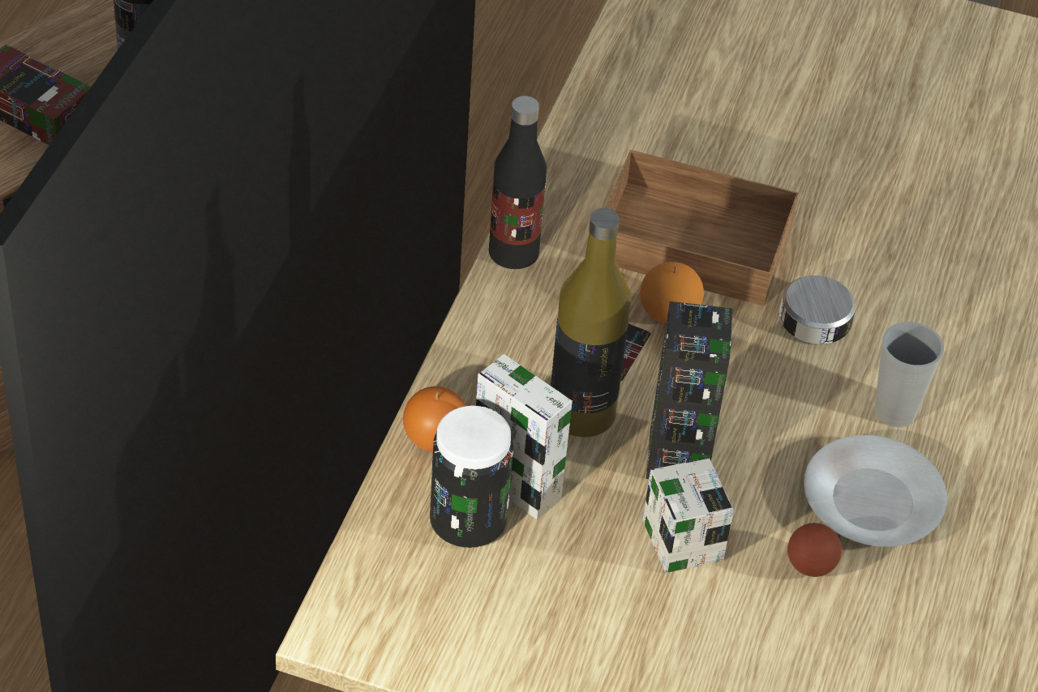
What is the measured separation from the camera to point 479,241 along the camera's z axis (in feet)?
13.42

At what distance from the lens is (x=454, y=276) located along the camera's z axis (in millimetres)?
3862

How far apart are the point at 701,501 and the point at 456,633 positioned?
0.29m

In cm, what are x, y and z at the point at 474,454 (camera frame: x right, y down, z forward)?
(-4.5, 11.1, 240.0)

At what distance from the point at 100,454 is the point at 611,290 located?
55.8cm

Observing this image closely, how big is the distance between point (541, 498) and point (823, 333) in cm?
42.1

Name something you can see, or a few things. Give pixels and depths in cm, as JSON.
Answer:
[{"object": "box", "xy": [530, 431], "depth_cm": 244.4}, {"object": "cup", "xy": [906, 371], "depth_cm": 257.1}]

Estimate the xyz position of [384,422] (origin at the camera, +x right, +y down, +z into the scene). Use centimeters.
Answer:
(-20.8, 11.9, 367.1)

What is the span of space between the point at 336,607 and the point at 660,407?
1.306 feet

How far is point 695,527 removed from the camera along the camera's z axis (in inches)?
96.36

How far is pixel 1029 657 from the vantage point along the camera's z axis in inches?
96.34

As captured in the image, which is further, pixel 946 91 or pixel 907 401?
pixel 946 91

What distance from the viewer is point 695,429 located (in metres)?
2.51

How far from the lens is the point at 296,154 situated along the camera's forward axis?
2.83 metres

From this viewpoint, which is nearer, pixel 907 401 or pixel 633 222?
pixel 907 401

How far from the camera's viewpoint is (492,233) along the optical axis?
9.074 ft

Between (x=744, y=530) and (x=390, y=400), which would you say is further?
(x=390, y=400)

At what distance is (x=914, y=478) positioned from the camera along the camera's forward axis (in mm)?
2590
